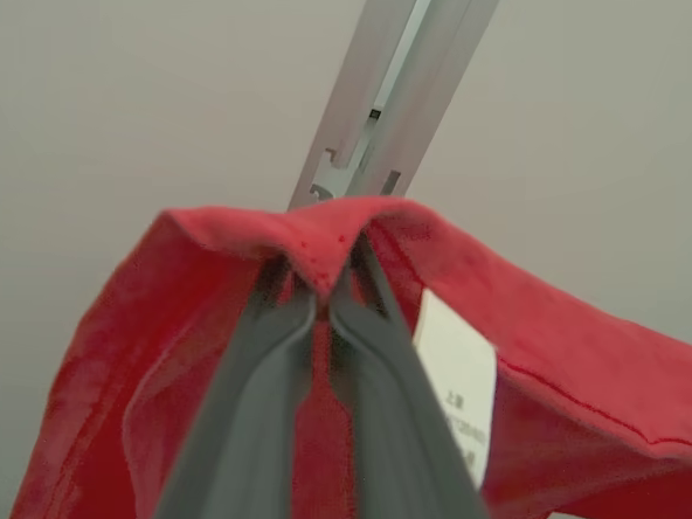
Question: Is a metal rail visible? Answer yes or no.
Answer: yes

